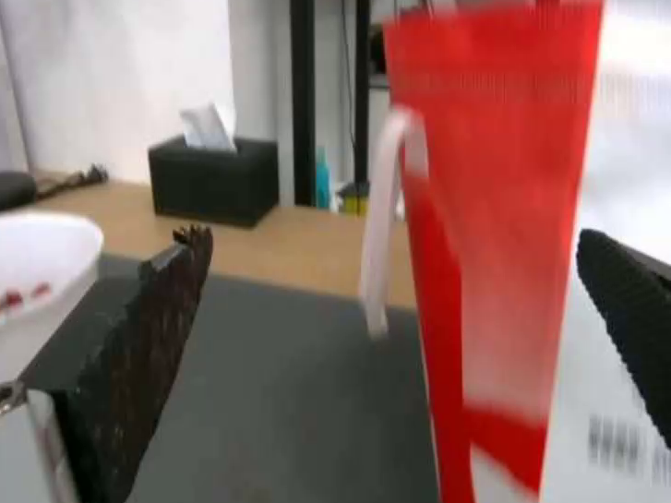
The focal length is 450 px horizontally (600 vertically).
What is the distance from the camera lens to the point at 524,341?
187mm

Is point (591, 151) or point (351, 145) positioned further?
point (351, 145)

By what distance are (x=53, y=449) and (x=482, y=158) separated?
17.1cm

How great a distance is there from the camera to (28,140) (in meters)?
1.077

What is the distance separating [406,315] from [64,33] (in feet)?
2.821

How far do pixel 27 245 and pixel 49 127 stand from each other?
0.578m

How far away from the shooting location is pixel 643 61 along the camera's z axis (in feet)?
0.486

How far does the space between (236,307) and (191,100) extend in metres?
0.448

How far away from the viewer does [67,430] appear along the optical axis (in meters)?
0.075

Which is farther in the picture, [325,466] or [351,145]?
[351,145]

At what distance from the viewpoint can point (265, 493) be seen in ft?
1.242

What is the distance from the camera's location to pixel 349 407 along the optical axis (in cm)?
45.5

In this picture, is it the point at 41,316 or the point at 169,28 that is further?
the point at 169,28

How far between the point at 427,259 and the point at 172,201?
703 mm

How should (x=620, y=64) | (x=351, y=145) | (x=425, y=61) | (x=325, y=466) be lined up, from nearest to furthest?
(x=620, y=64) < (x=425, y=61) < (x=325, y=466) < (x=351, y=145)

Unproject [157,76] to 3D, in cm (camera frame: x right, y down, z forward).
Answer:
(-35.6, -26.6, 92.1)

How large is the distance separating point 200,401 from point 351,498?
18.0 cm

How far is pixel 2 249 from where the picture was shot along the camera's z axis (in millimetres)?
568

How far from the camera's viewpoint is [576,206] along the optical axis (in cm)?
16.3

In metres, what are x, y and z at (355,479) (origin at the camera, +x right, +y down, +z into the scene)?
(0.018, 0.147, 0.387)

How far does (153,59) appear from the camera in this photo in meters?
0.915

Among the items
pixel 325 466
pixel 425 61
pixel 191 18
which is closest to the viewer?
pixel 425 61

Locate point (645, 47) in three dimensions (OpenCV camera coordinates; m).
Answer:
(0.108, -0.053, 0.147)
